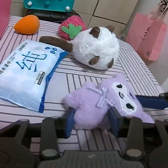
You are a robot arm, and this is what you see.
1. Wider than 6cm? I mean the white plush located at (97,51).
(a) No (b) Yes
b
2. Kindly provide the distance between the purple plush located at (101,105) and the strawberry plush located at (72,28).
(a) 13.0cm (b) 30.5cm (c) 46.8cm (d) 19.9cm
d
